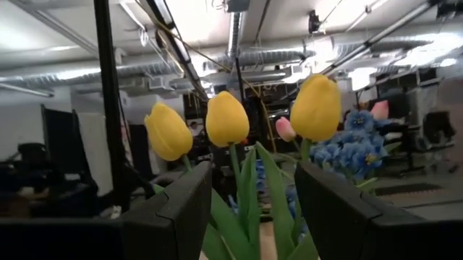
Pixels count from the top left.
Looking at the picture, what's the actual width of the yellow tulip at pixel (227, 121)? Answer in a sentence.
In reality, the yellow tulip at pixel (227, 121) is 3.5cm wide.

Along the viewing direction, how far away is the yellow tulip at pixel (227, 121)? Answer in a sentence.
The camera is separated from the yellow tulip at pixel (227, 121) by 19.0cm.

